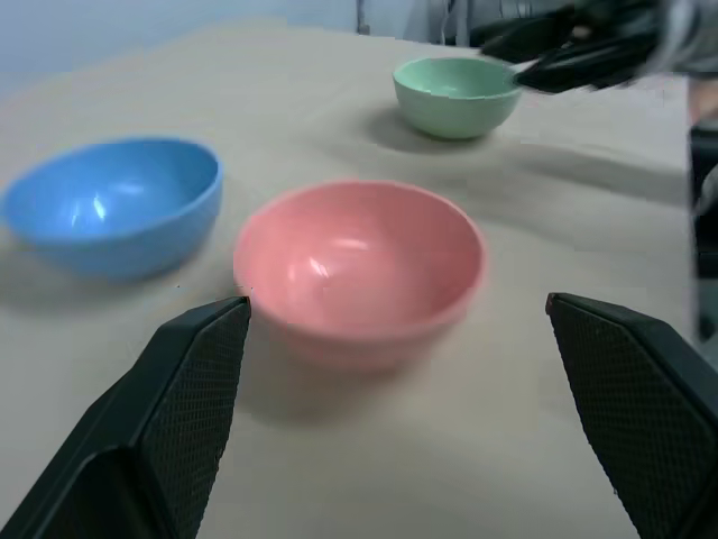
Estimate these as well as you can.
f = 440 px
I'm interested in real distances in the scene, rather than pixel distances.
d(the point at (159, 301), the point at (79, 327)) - 1.8 in.
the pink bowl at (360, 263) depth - 11.3 in.
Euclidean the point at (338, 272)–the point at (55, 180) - 8.1 in.
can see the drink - NO.
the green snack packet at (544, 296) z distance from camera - Green snack packet not found.
